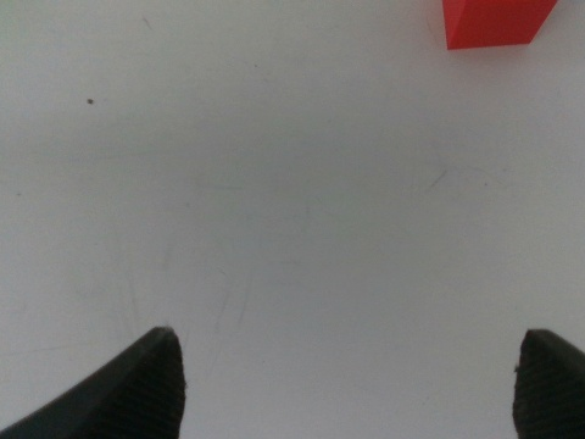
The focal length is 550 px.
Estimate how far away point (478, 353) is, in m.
0.30
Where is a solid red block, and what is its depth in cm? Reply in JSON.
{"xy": [485, 22], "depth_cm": 30.0}
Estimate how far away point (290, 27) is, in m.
0.34
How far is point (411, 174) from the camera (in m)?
0.32
